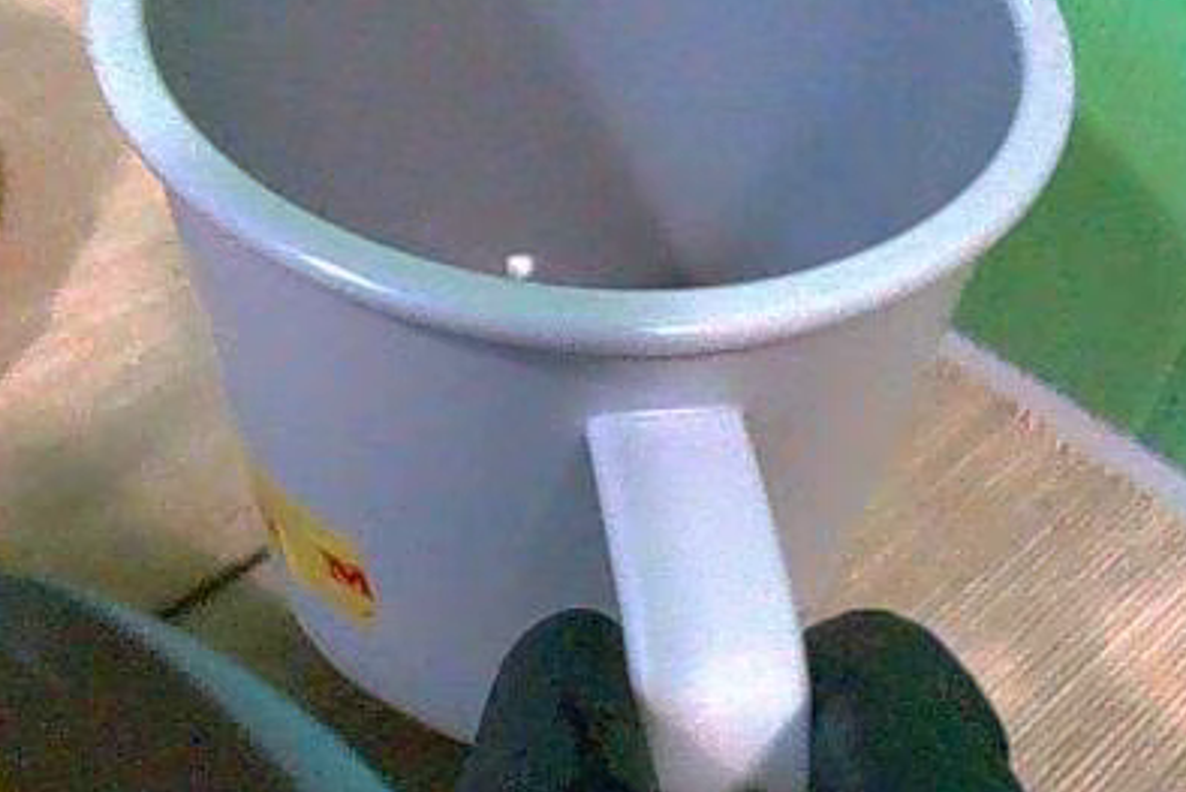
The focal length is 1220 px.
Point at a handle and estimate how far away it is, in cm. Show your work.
Location: (714, 636)
Edge pixels: (634, 681), (802, 651)
Apparent size = √((802 − 634)² + (681 − 651)²) = 171 px
Actual size ≈ 1.1 cm
Distance = focal length × actual size / apparent size = 1220 × 1.1 / 171 = 7.8 cm
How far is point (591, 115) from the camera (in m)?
0.166
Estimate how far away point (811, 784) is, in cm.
7.7
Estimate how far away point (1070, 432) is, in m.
0.197
